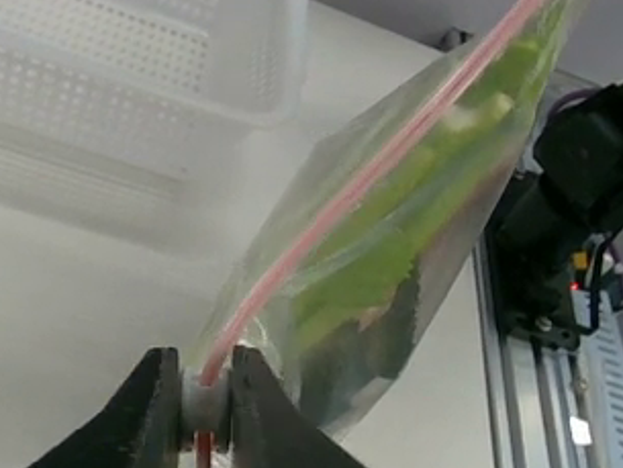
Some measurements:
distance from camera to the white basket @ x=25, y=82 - 19.3 inches.
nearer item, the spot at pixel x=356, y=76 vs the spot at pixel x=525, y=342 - The spot at pixel x=525, y=342.
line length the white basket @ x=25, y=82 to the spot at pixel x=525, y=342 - 16.4 inches.
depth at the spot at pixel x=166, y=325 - 19.8 inches.
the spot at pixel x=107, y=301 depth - 19.4 inches.
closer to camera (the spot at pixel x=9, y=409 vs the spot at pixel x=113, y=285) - The spot at pixel x=9, y=409.
